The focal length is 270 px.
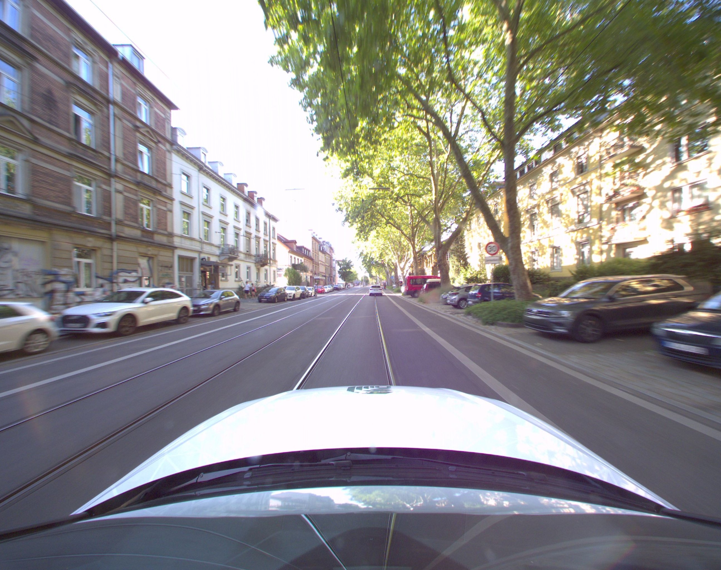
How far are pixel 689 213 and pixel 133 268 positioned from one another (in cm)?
3198

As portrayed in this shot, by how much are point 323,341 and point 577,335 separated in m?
6.66

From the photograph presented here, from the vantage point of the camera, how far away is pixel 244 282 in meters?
32.5

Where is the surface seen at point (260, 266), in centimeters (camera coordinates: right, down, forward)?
(-1463, -231, 3750)

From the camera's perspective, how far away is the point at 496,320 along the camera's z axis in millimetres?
9996

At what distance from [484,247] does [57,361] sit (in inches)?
540

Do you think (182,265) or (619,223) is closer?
(619,223)

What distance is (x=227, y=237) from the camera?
28.9 metres

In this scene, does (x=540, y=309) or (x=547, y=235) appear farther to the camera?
(x=547, y=235)

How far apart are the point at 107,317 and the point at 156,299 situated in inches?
83.0

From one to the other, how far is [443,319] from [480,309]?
1634mm

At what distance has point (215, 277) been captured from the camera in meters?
26.5

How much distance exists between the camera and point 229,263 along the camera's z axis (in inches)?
1152

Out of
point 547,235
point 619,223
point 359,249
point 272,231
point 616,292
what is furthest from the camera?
point 359,249

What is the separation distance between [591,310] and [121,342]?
538 inches

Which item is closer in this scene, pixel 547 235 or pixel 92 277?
pixel 92 277

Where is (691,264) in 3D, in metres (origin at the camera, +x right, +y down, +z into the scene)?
(13.67, -0.79, 11.29)

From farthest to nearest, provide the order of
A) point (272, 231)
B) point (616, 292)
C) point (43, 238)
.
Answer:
point (272, 231)
point (43, 238)
point (616, 292)

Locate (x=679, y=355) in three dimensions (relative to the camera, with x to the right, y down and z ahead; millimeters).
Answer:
(5582, 1267, 4800)

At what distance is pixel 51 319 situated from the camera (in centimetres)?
748

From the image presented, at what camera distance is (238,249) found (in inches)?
1238

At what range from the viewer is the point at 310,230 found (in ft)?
238

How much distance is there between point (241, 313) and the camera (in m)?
17.0
